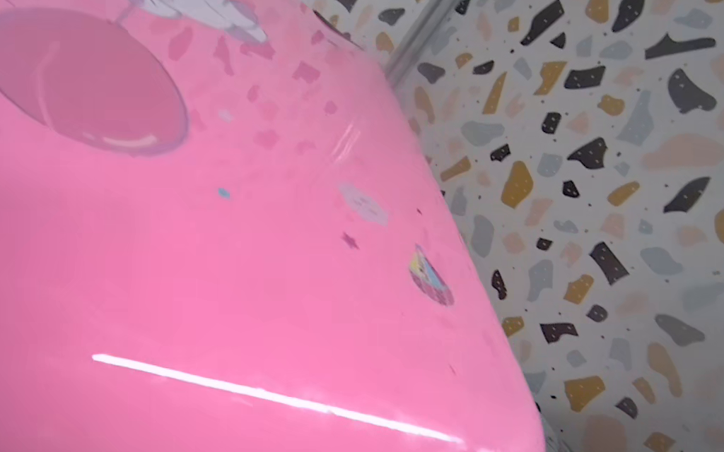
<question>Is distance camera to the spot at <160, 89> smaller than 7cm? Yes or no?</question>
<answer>No.</answer>
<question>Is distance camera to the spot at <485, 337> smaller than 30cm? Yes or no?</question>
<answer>Yes.</answer>
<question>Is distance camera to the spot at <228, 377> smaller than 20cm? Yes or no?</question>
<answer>Yes.</answer>
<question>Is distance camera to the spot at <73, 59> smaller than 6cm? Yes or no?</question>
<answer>No.</answer>
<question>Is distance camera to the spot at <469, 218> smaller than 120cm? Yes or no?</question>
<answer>Yes.</answer>
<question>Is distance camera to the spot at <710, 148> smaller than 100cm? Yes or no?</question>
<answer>Yes.</answer>
